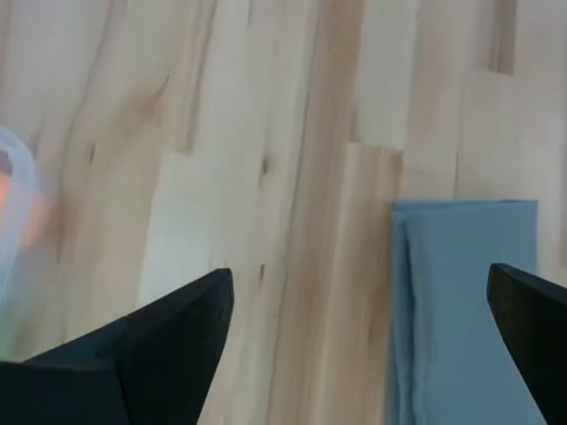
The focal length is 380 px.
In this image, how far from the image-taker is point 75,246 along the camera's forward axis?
0.27 m

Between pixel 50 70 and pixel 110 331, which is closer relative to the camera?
pixel 110 331

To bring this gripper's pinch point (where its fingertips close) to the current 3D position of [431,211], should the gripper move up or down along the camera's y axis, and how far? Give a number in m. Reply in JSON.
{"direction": "up", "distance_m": 0.021}

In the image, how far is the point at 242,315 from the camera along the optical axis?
0.27 metres

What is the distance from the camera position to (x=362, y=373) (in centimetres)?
26.8

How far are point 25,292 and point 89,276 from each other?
3.9 cm

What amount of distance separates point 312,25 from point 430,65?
0.10 m

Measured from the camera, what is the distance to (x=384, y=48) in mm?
296

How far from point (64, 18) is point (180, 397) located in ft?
0.99

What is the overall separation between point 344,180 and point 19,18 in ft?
0.83

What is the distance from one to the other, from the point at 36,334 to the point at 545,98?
0.42 metres

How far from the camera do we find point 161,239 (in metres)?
0.27

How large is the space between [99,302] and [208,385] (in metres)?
0.20

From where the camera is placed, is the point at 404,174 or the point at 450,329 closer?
the point at 450,329

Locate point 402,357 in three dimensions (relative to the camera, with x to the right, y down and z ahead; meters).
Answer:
(0.083, 0.101, 0.259)

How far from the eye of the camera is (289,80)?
0.951 feet

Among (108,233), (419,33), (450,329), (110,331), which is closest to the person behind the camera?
(110,331)

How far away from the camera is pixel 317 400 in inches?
10.44

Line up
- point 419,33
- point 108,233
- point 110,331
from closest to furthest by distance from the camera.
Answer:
point 110,331 < point 108,233 < point 419,33

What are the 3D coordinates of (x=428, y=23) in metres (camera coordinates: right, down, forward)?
(0.118, -0.154, 0.301)

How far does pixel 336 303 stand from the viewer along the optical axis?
0.27 metres

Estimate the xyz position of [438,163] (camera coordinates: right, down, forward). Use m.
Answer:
(0.121, -0.038, 0.288)

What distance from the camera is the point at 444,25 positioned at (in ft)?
0.99

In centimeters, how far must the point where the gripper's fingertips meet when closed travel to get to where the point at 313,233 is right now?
17.0

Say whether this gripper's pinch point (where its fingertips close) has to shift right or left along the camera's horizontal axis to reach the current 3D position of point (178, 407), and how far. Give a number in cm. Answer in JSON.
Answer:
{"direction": "left", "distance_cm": 4.3}

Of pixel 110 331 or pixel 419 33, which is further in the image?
pixel 419 33

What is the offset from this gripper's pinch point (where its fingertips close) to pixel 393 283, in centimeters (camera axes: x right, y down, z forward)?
(5.7, 3.1, 15.7)
